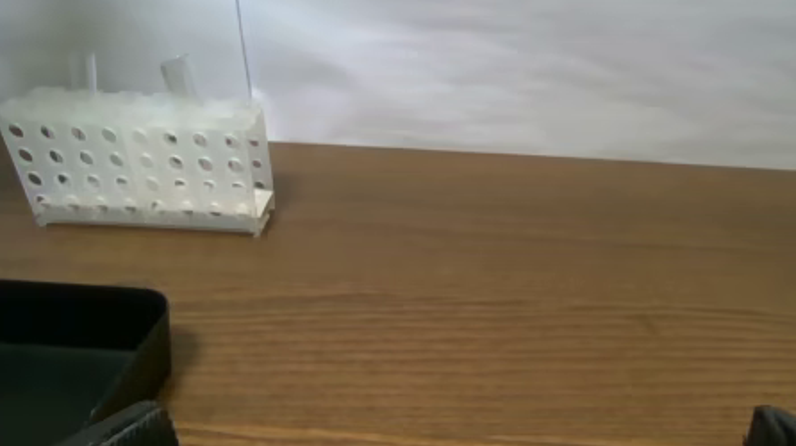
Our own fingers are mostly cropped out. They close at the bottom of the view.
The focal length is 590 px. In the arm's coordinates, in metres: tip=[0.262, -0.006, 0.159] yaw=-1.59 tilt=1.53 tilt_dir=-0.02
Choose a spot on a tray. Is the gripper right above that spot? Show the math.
Tray: at (15, 382)
Where the gripper would land: below the image
Gap right in the image ≈ -0.241 m
Gap up in the image ≈ 0.167 m
Image right, in the arm's axes = (cos(yaw), sin(yaw)) = (cos(-1.59), sin(-1.59)) = (-0.019, -1.000)
Image up, in the arm's axes = (-sin(yaw), cos(yaw)) = (1.000, -0.019)
Move = gap right · image right + gap up · image up = -0.241 · (-0.019, -1.000) + 0.167 · (1.000, -0.019) = (0.172, 0.238) m
New position = tip + move = (0.262, -0.006) + (0.172, 0.238) = (0.434, 0.232) m
Distance to move = √(0.172² + 0.238²) = 0.294 m
Lined up (within 0.02 m)? 0.294 ≥ 0.02, so no
